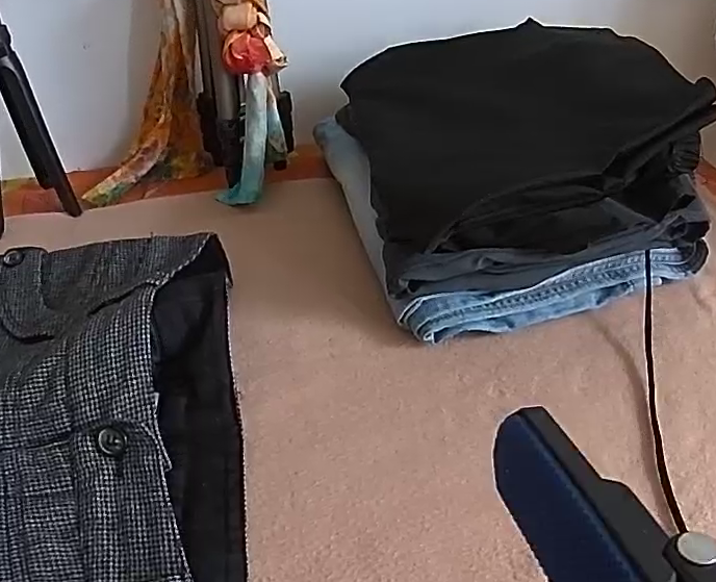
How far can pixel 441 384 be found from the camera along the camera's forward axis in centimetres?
38.4

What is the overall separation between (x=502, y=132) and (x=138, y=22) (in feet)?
1.17

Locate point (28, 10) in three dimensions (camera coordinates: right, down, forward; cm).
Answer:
(-30.2, -26.4, 50.0)

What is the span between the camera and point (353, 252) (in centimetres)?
49.2

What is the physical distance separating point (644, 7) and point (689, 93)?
322 millimetres

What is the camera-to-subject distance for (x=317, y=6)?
1.846ft

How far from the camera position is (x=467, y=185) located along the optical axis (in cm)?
37.4

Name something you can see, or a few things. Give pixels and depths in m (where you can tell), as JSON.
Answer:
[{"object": "bare blanket", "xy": [429, 505], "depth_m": 0.314}, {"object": "black cable", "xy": [653, 401]}]

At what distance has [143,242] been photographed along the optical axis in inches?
17.21

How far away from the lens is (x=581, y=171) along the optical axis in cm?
36.0

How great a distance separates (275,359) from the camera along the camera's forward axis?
1.317ft

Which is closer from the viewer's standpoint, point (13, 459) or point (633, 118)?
point (13, 459)

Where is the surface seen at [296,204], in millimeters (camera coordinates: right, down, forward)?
(-53, -75, 549)

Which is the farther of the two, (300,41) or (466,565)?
(300,41)

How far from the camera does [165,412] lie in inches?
13.18

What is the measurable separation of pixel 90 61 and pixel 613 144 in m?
0.47

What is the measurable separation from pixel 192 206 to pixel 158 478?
1.021 ft

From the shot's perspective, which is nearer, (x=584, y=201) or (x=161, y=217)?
(x=584, y=201)
